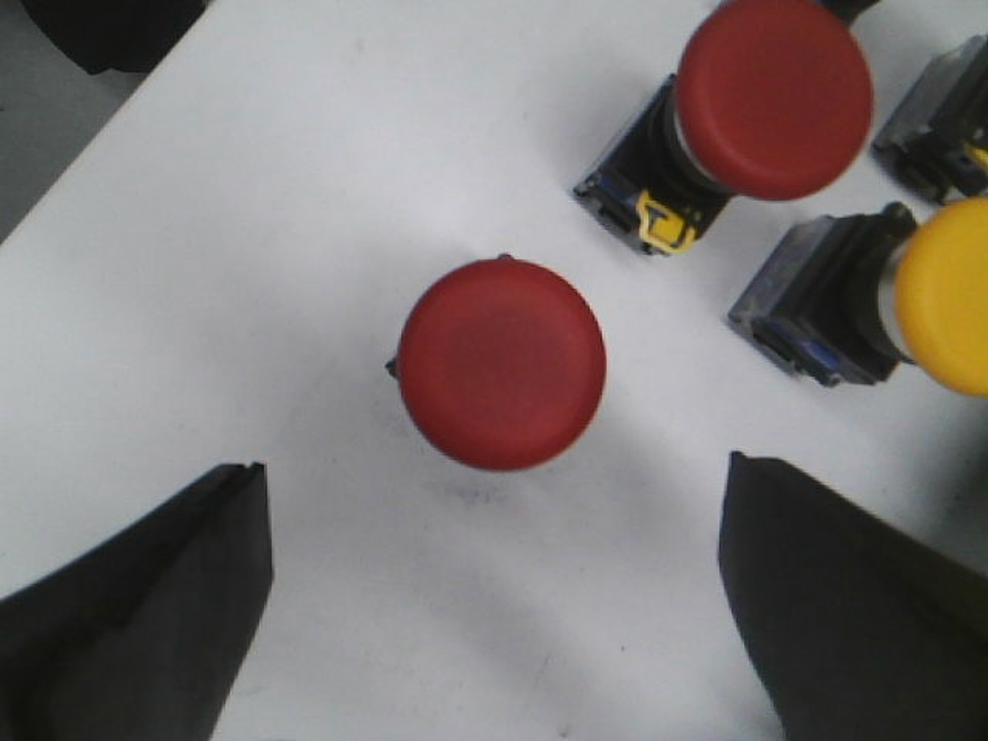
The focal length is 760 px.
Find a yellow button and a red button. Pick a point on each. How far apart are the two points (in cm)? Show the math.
Yellow button: pixel (942, 295), depth ≈ 14.4 cm
Red button: pixel (502, 363), depth ≈ 13.5 cm
Gap across the image ≈ 8.4 cm
Depth gap = 14.4 - 13.5 = 0.9 cm
Total distance = sqrt(gap across the image^2 + depth gap^2) = sqrt(8.4^2 + 0.9^2) = 8.4 cm
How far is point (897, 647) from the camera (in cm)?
7.5
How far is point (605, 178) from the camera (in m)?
0.18
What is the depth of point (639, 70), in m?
0.21
